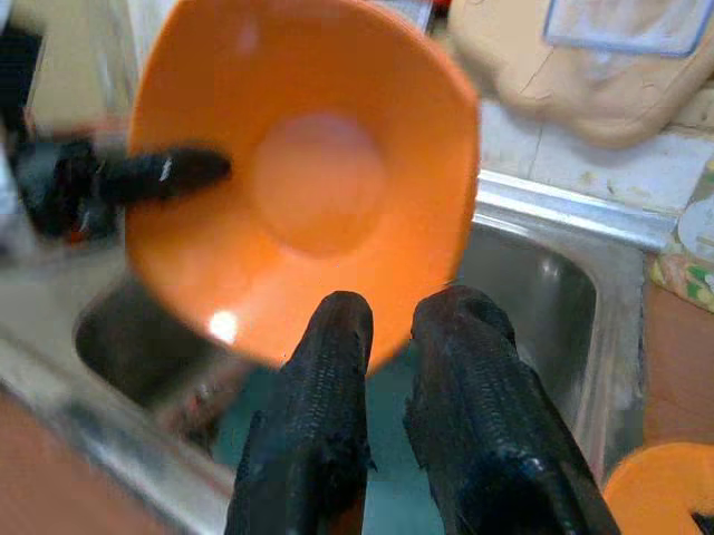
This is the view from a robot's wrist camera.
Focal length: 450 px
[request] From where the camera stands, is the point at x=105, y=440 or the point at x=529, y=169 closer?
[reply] The point at x=105, y=440
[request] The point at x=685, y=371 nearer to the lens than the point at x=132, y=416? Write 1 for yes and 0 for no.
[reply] 0
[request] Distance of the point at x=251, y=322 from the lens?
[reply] 27.5 cm
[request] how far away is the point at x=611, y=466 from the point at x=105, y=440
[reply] 25.8 cm
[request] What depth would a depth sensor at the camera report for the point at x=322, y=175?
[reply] 28.0 cm
